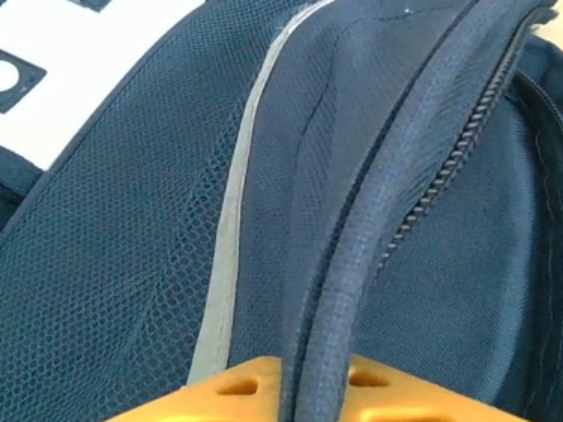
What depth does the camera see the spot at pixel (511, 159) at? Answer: The spot at pixel (511, 159) sits about 21 centimeters away.
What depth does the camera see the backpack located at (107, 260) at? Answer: The backpack located at (107, 260) sits about 17 centimeters away.
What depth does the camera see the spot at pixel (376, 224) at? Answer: The spot at pixel (376, 224) sits about 7 centimeters away.
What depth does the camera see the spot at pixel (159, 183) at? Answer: The spot at pixel (159, 183) sits about 18 centimeters away.
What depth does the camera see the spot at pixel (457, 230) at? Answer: The spot at pixel (457, 230) sits about 20 centimeters away.
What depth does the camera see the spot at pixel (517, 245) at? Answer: The spot at pixel (517, 245) sits about 20 centimeters away.
